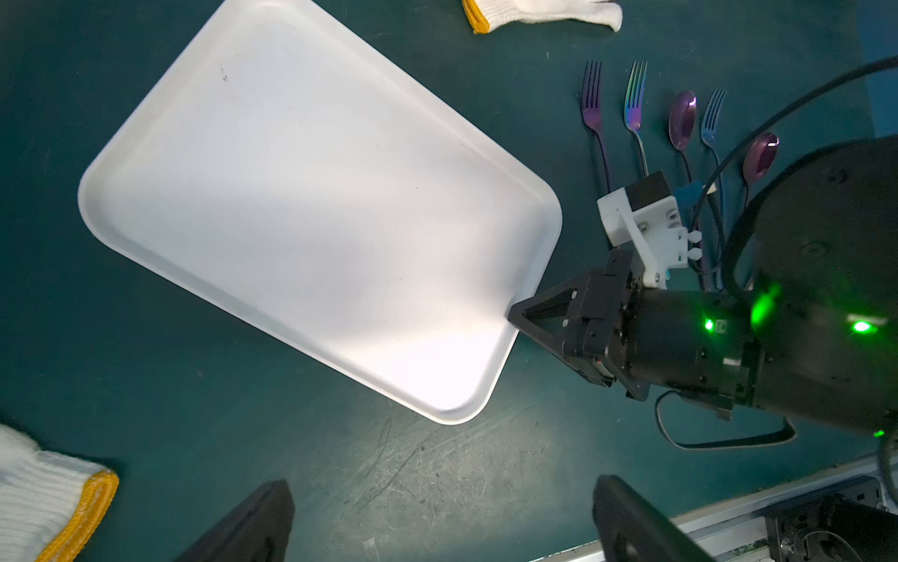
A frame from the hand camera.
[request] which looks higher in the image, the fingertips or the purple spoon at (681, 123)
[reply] the purple spoon at (681, 123)
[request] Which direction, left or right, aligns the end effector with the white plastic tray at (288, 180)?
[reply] left
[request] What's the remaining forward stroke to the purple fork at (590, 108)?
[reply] 30 centimeters
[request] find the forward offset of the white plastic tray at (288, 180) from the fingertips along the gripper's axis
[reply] 19 centimeters
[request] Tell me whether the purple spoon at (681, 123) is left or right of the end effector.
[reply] right
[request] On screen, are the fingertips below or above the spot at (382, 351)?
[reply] below
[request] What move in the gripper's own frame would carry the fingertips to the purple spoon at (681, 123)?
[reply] 26 centimeters right, then 10 centimeters up, then 32 centimeters forward
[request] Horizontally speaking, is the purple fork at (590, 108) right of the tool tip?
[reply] yes
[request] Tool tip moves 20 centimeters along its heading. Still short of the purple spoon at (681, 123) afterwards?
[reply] yes
